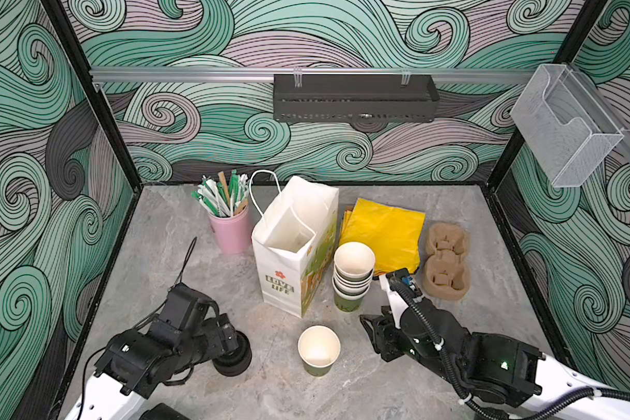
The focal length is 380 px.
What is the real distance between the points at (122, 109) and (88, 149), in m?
0.151
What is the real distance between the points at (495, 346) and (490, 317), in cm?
49.6
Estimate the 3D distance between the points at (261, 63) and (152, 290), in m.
0.658
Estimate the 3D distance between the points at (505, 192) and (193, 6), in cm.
106.0
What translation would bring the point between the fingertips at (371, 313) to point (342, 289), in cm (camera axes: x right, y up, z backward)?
-4.1, 2.2, -12.1
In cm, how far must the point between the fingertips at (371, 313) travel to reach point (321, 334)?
13.9
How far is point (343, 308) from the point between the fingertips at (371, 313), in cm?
21.2
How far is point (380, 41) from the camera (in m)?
0.919
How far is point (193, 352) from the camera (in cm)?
60.6
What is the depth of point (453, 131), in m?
1.125
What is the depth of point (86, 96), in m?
0.992
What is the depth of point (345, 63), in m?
0.963
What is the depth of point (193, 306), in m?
0.568
